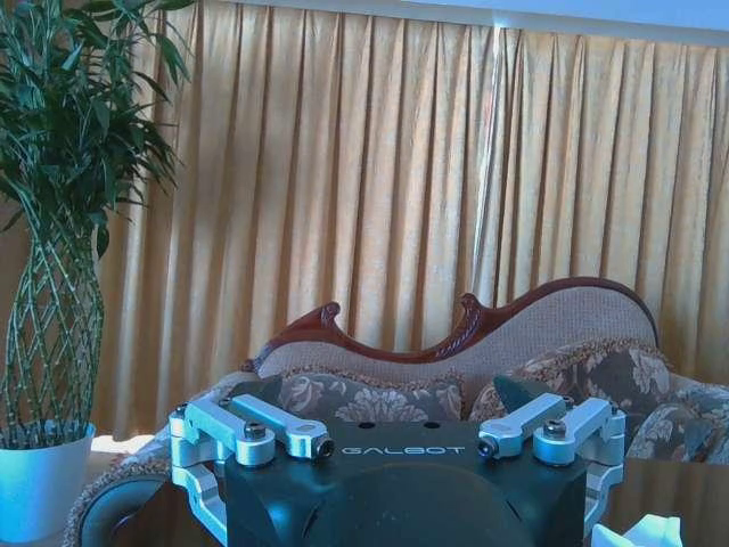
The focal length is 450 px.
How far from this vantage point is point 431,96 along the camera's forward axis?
2341 millimetres

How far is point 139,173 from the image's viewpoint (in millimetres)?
2039

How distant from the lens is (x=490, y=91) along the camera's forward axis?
2.346 meters

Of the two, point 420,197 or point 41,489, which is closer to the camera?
point 41,489

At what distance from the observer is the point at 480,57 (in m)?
2.336

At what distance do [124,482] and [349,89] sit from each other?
2035 millimetres

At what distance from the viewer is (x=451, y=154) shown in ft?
7.685

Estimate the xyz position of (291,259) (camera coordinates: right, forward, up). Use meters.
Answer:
(-0.393, 2.355, 0.106)

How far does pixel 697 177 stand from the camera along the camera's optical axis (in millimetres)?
2415

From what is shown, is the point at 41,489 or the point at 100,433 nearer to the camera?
the point at 41,489

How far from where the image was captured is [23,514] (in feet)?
5.170

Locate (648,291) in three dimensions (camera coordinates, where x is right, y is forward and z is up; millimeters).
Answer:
(1537, 2422, -63)

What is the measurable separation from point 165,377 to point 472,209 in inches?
71.86

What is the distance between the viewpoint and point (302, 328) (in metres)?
1.825

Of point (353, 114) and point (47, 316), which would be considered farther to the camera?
point (353, 114)

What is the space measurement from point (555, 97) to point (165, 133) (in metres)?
2.054

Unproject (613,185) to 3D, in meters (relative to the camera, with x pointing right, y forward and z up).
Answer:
(1.337, 2.411, 0.510)

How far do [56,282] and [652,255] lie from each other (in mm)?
2802

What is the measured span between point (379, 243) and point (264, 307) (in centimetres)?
69.0

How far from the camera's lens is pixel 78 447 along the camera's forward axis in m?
1.681

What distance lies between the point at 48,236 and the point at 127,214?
0.704 m
